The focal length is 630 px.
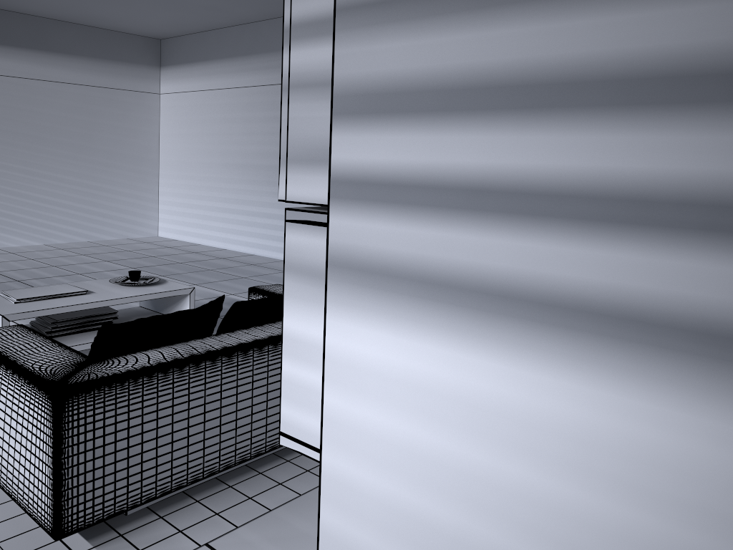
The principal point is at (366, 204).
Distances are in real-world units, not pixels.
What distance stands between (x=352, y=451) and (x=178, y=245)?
8728 millimetres

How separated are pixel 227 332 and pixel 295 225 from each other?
1.71 metres

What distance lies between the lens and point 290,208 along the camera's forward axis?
1.06 meters

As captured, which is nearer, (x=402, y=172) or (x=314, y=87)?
(x=402, y=172)

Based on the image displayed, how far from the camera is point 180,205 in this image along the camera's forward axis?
9.50m

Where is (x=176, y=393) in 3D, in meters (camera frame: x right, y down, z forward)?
(-0.67, 0.67, 2.23)

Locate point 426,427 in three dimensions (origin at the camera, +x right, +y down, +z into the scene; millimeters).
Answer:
(62, 232, 655)

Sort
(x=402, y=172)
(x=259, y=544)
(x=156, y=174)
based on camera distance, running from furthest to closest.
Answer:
(x=156, y=174)
(x=259, y=544)
(x=402, y=172)

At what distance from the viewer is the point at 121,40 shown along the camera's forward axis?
365 inches

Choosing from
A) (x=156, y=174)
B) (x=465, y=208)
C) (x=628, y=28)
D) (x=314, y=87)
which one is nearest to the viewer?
(x=628, y=28)

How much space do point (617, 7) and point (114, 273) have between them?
22.6ft

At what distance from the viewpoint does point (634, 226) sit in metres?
0.51

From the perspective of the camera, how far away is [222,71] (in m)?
8.73

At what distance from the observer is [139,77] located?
9.51 metres

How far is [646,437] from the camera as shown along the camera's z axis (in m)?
0.51

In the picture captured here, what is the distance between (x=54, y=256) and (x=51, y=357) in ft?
20.2

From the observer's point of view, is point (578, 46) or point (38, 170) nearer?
point (578, 46)

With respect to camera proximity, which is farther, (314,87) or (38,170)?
(38,170)

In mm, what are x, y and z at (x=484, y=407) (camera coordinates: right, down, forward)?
(114, 195, 608)

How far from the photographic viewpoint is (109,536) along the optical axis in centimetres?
210

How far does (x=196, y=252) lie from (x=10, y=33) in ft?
12.1

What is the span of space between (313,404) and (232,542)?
137 cm

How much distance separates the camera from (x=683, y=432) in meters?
0.49
